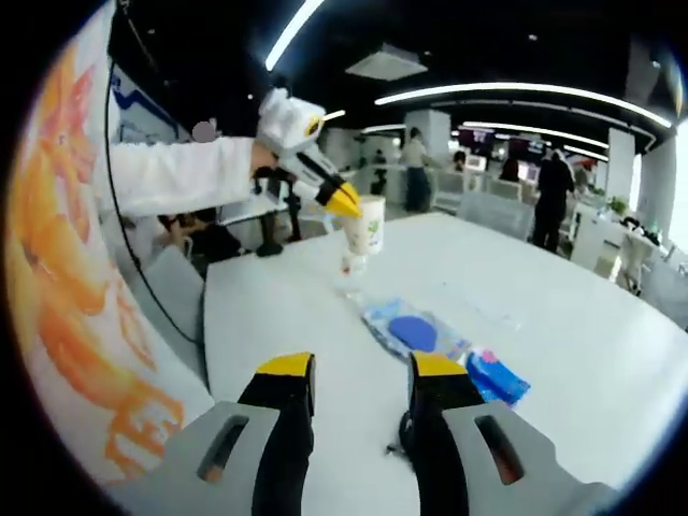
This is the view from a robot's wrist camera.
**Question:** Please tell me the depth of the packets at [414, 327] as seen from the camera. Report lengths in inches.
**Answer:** 16.5 in.

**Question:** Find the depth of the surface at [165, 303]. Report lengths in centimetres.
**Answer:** 33.4 cm.

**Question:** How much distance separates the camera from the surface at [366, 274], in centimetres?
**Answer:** 63.4 cm.

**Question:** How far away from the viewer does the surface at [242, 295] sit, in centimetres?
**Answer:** 54.0 cm.

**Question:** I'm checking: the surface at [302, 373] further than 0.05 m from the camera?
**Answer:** Yes.

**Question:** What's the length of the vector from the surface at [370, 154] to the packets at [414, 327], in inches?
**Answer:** 191.8 in.

